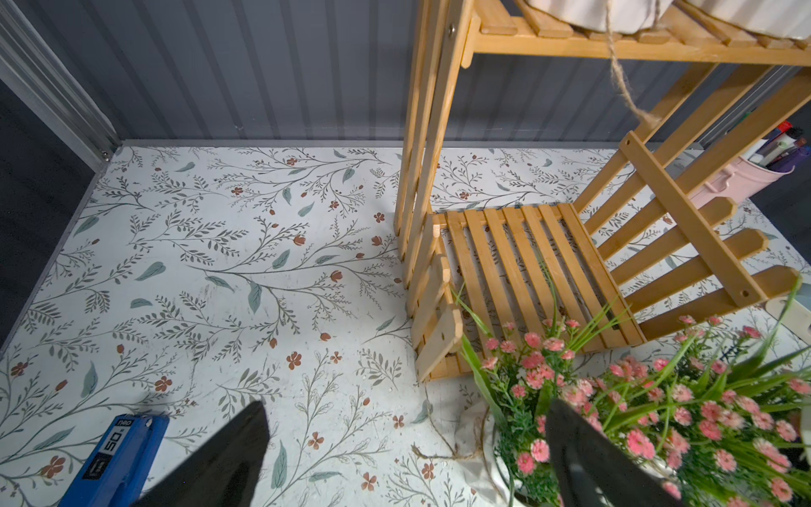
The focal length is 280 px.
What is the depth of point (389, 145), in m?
0.506
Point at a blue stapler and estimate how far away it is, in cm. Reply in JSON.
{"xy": [108, 483], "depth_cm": 22.2}
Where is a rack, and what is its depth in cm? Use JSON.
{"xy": [463, 28], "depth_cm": 13.9}
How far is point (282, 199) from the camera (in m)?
0.421
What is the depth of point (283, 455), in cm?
27.1
